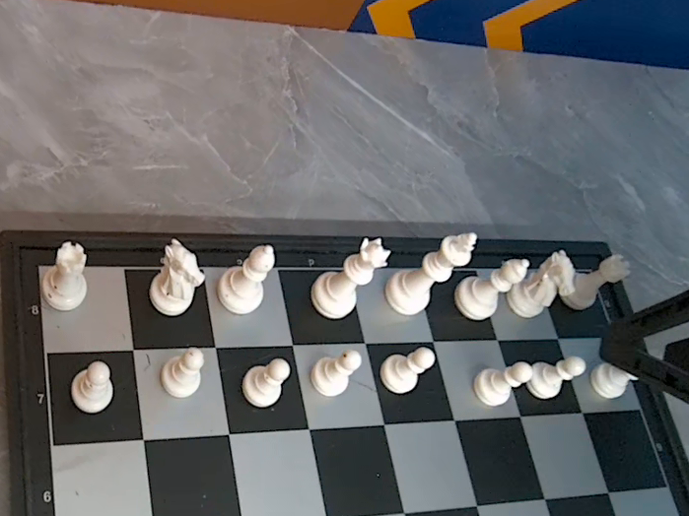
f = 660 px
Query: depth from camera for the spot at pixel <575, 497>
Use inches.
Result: Its depth is about 12.9 inches.
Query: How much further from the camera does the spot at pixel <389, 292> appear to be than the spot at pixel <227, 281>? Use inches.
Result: By about 1.7 inches.
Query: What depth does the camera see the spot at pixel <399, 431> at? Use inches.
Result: Maybe 11.7 inches.
